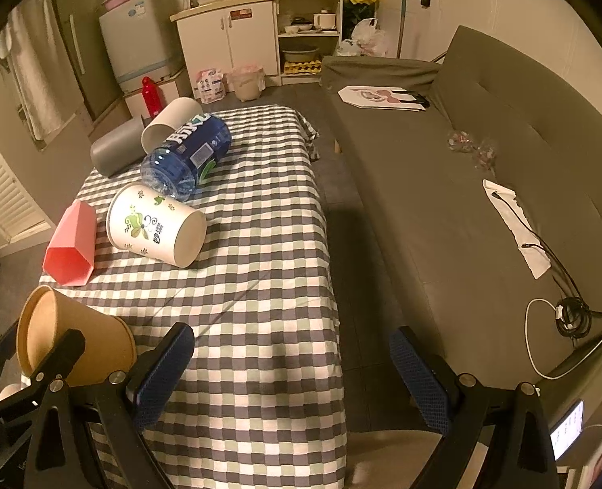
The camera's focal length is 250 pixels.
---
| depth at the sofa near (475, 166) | 63.1 cm. |
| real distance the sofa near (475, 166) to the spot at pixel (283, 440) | 85.6 cm. |
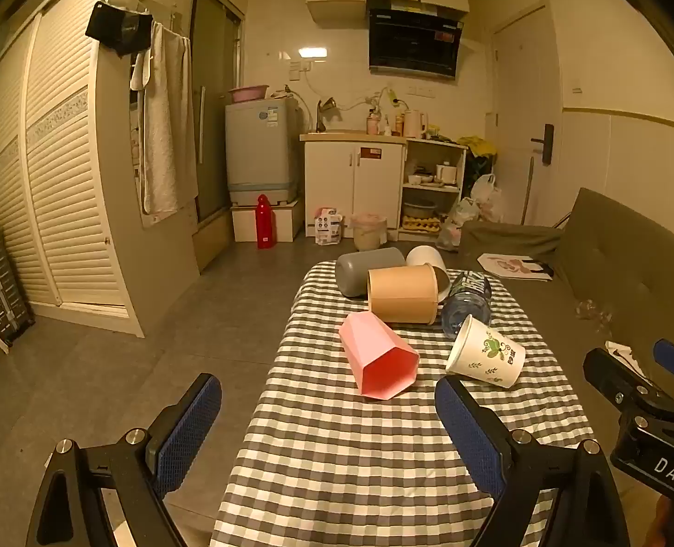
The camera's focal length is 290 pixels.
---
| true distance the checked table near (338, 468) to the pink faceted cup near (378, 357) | 10.8 cm. |
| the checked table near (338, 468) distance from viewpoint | 20.1 cm. |
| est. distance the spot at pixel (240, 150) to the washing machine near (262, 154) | 17.0 cm. |
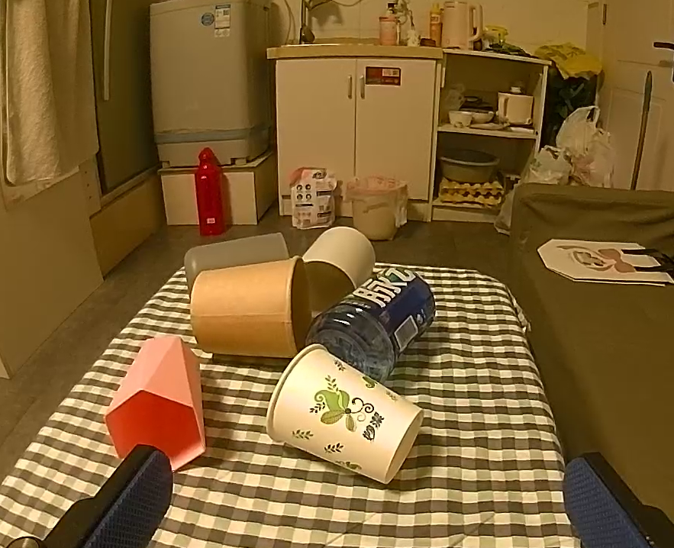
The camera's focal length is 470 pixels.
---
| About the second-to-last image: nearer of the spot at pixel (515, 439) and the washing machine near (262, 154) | The spot at pixel (515, 439). |
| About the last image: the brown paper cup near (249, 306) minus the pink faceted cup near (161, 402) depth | 9.7 cm. |
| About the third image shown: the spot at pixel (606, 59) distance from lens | 180.4 cm. |
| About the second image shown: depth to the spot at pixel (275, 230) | 206.3 cm. |
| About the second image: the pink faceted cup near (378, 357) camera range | 25.0 cm. |
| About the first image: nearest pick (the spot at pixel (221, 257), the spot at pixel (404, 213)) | The spot at pixel (221, 257). |
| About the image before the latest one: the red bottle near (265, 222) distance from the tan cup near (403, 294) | 173.8 cm. |
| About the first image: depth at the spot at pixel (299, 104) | 146.7 cm. |
